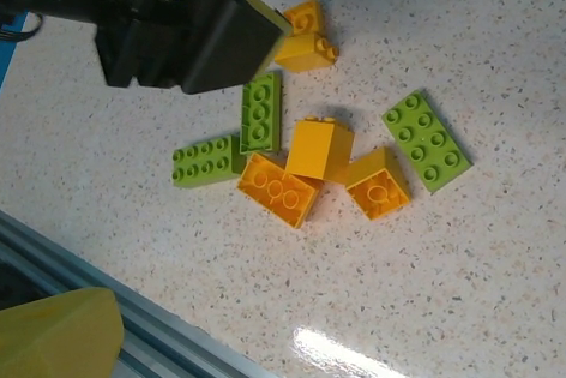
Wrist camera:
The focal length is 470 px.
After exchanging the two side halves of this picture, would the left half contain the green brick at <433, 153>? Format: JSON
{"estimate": "yes"}
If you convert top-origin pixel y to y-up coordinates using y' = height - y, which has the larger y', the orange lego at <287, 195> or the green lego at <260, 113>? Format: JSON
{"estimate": "the green lego"}
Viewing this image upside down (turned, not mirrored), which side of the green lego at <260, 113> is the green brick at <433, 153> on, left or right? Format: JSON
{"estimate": "left"}
